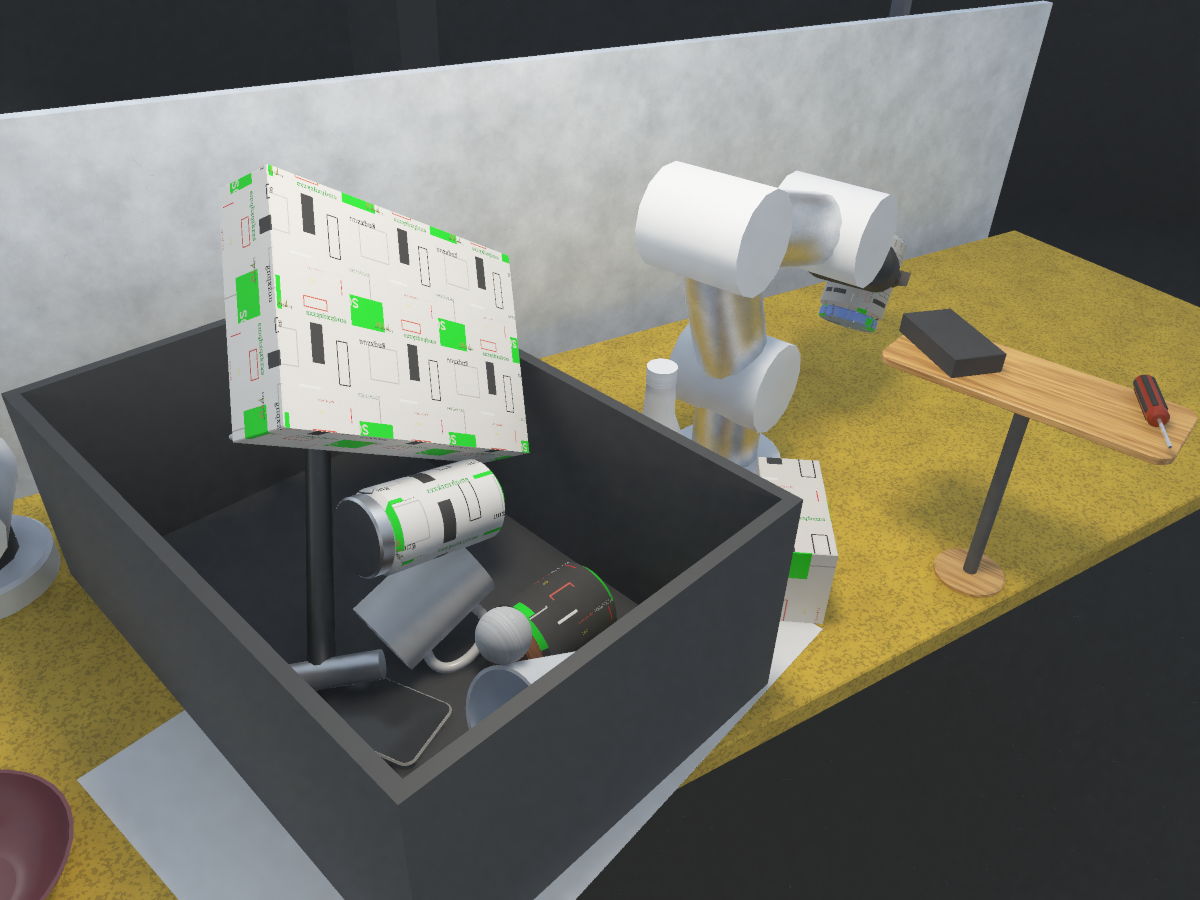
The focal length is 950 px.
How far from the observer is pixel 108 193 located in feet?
3.406

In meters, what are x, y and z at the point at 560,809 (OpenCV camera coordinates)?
(-0.028, 0.259, 0.686)

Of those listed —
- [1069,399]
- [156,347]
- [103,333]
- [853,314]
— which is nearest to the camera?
[1069,399]

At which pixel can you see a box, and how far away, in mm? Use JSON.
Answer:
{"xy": [364, 328], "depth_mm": 754}

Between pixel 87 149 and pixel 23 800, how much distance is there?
652 millimetres

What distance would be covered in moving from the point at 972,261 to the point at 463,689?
1.299m

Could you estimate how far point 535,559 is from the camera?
3.371 feet

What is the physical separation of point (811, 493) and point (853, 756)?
0.943 metres

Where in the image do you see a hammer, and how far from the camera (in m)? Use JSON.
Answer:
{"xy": [321, 591], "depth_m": 0.878}

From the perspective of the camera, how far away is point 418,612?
2.779ft

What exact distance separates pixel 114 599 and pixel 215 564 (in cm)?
13.5

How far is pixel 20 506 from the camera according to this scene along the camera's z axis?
1.080 metres

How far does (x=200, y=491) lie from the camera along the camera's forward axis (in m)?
1.051

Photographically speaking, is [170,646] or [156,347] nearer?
[170,646]

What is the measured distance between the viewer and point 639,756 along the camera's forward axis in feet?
2.461

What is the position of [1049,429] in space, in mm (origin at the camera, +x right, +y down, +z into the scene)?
(602, -27, 1277)

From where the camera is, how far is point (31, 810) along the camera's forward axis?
0.744m

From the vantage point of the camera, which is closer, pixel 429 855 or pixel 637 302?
pixel 429 855

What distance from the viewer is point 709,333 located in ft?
3.248
